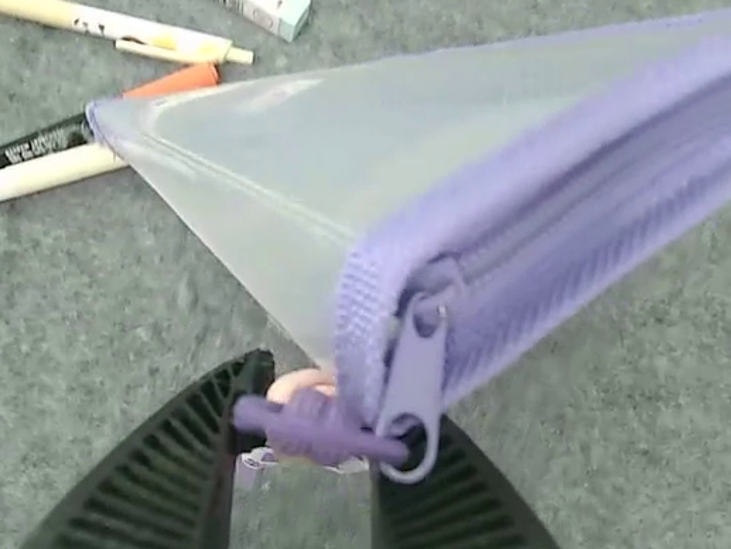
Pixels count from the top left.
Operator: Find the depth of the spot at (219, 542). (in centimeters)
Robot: 9cm.
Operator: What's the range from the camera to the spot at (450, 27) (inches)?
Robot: 12in.
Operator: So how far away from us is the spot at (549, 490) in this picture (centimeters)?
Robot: 27cm.
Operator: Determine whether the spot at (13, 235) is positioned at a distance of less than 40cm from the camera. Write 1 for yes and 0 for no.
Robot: 1
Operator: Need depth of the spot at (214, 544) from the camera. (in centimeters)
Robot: 9cm.
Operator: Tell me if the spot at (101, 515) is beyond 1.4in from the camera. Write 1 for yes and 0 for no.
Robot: 1
